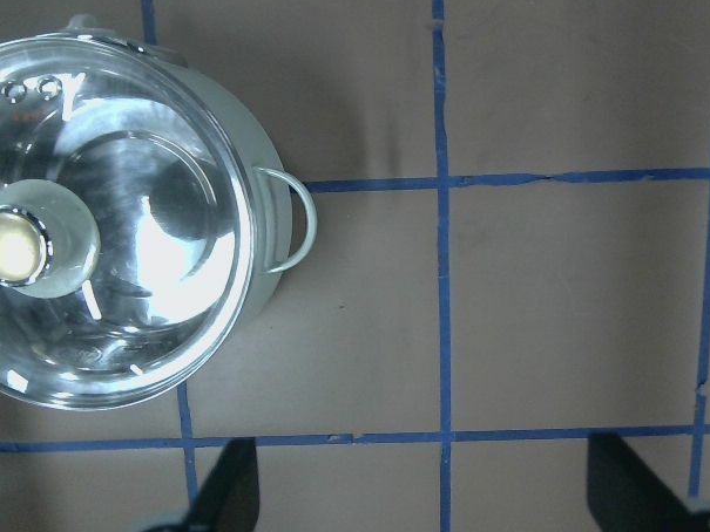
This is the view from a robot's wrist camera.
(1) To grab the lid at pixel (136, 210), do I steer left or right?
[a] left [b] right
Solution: a
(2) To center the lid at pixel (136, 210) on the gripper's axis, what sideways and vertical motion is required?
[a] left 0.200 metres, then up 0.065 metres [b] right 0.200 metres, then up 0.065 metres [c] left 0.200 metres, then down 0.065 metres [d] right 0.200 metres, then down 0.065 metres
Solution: a
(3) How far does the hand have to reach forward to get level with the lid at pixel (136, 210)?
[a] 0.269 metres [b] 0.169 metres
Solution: a
